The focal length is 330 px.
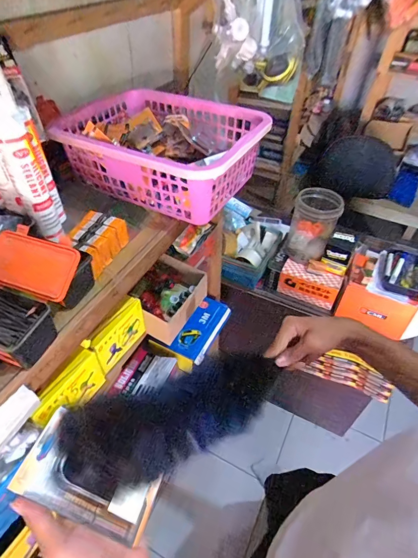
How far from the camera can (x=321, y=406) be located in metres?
1.431

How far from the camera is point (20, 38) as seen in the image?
666mm

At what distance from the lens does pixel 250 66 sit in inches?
35.84

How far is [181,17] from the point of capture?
104.9 centimetres

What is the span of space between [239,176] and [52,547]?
0.684 metres

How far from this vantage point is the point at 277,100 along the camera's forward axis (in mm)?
1432

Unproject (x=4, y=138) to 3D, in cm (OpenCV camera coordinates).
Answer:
(-30.3, -20.8, 49.5)

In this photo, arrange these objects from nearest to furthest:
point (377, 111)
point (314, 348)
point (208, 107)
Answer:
point (314, 348)
point (208, 107)
point (377, 111)

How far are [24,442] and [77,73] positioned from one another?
822 mm

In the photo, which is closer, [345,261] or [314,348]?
[314,348]

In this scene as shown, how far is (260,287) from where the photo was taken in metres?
1.135

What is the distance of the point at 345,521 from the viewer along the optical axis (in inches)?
12.68

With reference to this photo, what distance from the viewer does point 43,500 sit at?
314 millimetres

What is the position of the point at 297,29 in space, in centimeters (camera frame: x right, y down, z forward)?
(23.8, -66.9, 89.4)

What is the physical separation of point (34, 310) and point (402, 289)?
937mm

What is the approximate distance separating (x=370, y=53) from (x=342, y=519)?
8.157 feet

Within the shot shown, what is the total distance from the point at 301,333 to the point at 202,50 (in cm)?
117.7

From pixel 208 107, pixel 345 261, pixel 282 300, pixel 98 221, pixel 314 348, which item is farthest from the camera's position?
pixel 282 300

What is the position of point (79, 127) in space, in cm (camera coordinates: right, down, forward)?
(-28.7, -33.6, 74.2)

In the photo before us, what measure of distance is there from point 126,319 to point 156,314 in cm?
10.4

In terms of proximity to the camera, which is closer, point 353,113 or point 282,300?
point 282,300

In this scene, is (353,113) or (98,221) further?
(353,113)

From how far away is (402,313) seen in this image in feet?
3.174
